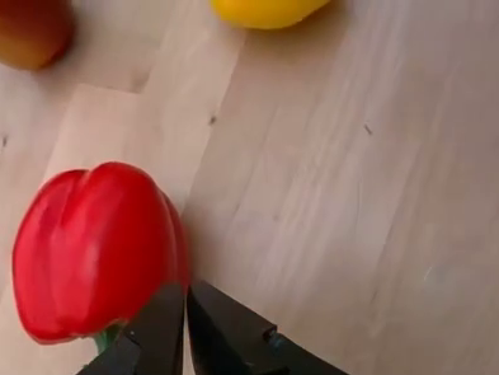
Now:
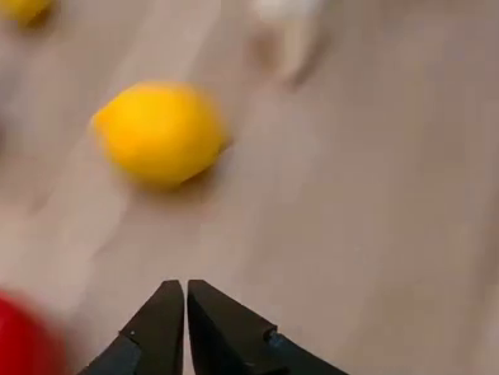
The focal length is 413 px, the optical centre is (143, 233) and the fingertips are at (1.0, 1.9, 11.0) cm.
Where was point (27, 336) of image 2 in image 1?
[149, 201]
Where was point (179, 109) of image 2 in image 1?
out of view
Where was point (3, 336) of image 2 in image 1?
[125, 203]
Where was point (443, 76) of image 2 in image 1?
out of view
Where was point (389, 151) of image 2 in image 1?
out of view
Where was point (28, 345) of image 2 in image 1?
[151, 210]
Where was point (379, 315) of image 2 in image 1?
out of view
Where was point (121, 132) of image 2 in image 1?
out of view
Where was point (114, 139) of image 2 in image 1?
out of view
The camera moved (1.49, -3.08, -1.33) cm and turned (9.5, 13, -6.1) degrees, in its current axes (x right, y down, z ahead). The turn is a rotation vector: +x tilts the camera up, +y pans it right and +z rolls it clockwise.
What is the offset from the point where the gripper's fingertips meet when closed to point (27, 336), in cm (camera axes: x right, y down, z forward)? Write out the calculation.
Match in image 1: (149, 201)
Lens distortion: small
Without the rotation = (149, 201) rotated by (-9.5, -13, 6.1) degrees = (54, 266)
Parallax in y = 266 - 336 = -70 px
Pixels from centre = 266 - 233 = 33 px
Depth = (focal length * move down - pixels from centre * move ahead) / parallax = (413 * (-3.08) - 33 * (-1.33)) / (-70) = (-1272.04 - (-43.89)) / (-70) = -1228.15 / (-70) = 17.5 cm
Right of the camera = (x - centre x) * depth / focal length = (27 - 143) * 17.5 / 413 = -4.9 cm
Down from the camera = (y - centre y) * depth / focal length = (336 - 233) * 17.5 / 413 = 4.4 cm
From the fingertips = (right, down, depth) - fingertips = (-4.9, 4.4, 17.5) - (1.0, 1.9, 11.0) = (-5.9, 2.5, 6.5) cm
Between the fingers? no
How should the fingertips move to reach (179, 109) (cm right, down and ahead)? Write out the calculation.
Match in image 1: out of view, so can't triangulate
Depth ≈ 21.5 cm
Right of the camera = (x - centre x) * depth / focal length = (179 - 143) * 21.5 / 413 = 1.9 cm
Down from the camera = (y - centre y) * depth / focal length = (109 - 233) * 21.5 / 413 = -6.5 cm
From the fingertips = (right, down, depth) - fingertips = (1.9, -6.5, 21.5) - (1.0, 1.9, 11.0) = (0.9, -8.4, 10.5) cm
Between the fingers? no
